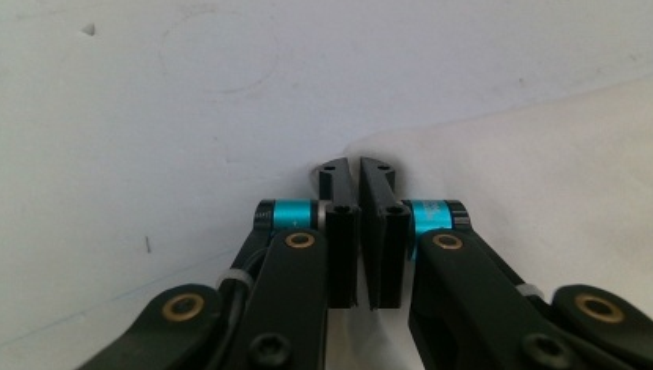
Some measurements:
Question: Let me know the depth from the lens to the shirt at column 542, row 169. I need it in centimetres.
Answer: Estimated at 13.6 cm.

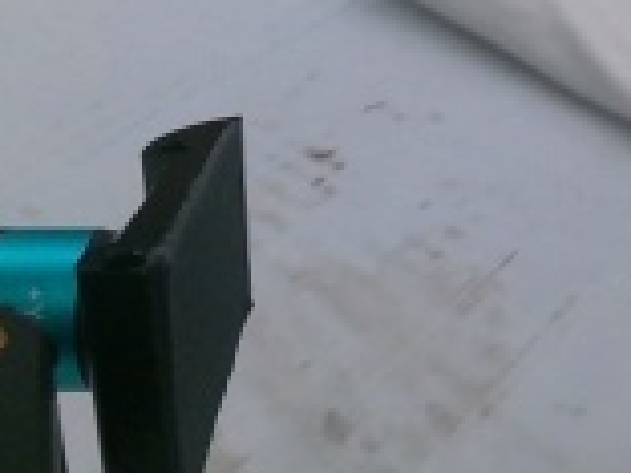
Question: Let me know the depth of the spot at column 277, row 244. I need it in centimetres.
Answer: Estimated at 26.8 cm.

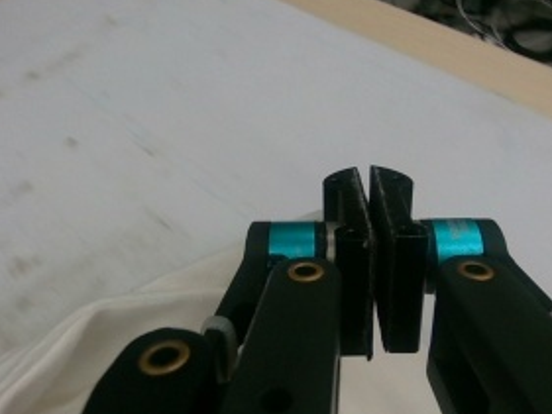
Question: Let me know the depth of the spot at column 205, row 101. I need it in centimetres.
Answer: Estimated at 38.0 cm.

